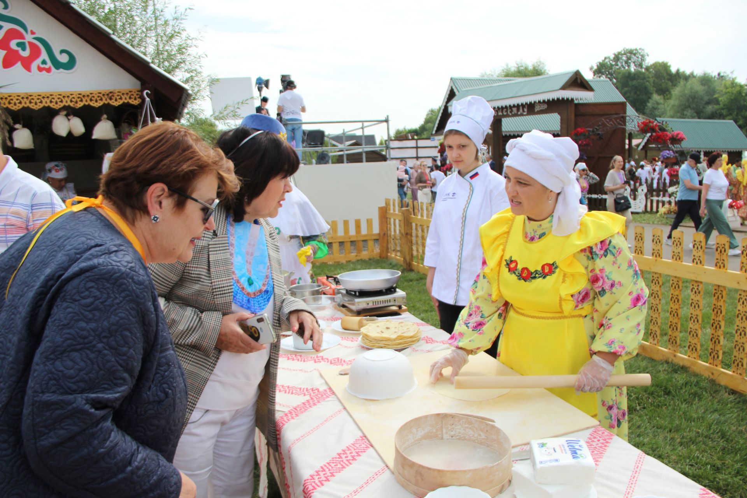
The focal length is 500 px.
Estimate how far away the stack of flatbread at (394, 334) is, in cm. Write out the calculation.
Edges: (360, 332), (421, 336)
Actual span ~ 30.2 cm
Span in the image = sqrt((421 - 360)**2 + (336 - 332)**2) = 61 px
Depth = focal length * actual span / span in the image = 500 * 30.2 / 61 = 247.5 cm
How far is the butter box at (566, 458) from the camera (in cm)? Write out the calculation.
Edges: (530, 460), (593, 460)
Actual span ~ 14.8 cm
Span in the image = 593 - 530 = 63 px
Depth = focal length * actual span / span in the image = 500 * 14.8 / 63 = 117.5 cm
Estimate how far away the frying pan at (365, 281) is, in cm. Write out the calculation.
Edges: (338, 278), (399, 278)
Actual span ~ 37.9 cm
Span in the image = 399 - 338 = 61 px
Depth = focal length * actual span / span in the image = 500 * 37.9 / 61 = 310.7 cm
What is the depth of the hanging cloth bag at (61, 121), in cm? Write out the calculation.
Edges: (62, 109), (62, 137)
Actual span ~ 31.6 cm
Span in the image = 137 - 109 = 28 px
Depth = focal length * actual span / span in the image = 500 * 31.6 / 28 = 564.3 cm
